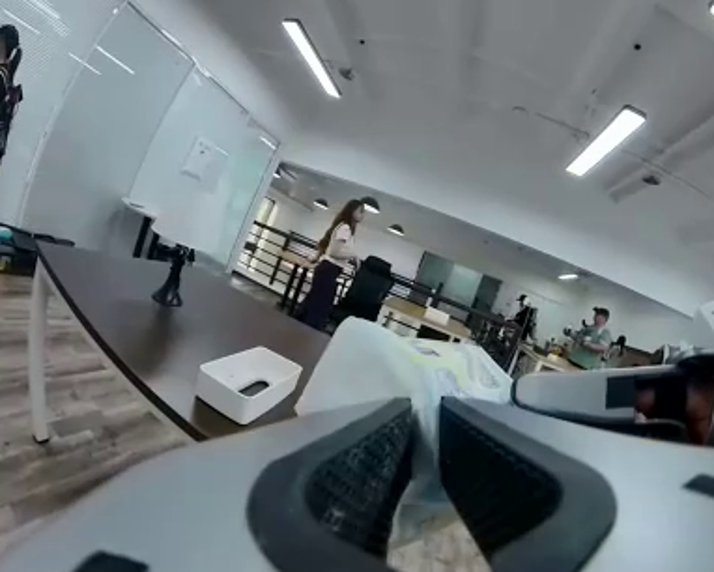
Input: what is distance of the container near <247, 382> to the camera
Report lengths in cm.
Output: 63 cm.
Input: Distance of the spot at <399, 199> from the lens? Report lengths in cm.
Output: The depth is 389 cm.
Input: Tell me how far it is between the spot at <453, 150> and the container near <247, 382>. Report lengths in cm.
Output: The distance is about 398 cm.
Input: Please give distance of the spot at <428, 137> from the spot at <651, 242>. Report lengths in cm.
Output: I'd say 378 cm.
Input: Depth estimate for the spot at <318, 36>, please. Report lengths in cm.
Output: 274 cm or so.
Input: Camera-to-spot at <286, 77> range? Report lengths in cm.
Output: It's 356 cm away.
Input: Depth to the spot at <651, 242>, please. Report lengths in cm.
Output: Around 272 cm.
